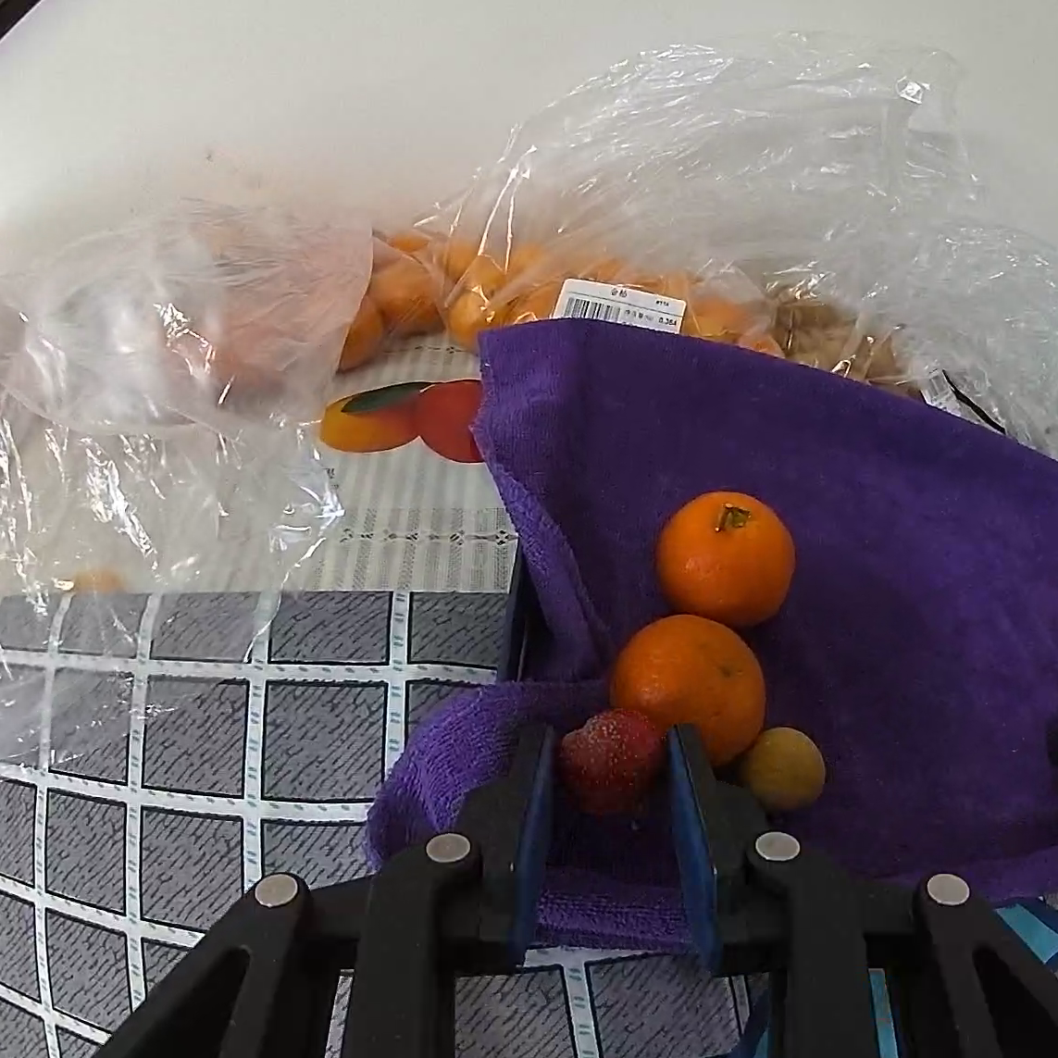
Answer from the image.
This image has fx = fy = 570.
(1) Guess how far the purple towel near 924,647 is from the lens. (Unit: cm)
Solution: approximately 18.8 cm
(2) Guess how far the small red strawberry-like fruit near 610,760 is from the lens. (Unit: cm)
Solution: approximately 10.8 cm
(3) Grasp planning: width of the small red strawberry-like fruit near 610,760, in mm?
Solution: approximately 22 mm
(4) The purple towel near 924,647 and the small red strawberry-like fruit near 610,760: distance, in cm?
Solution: approximately 14.2 cm
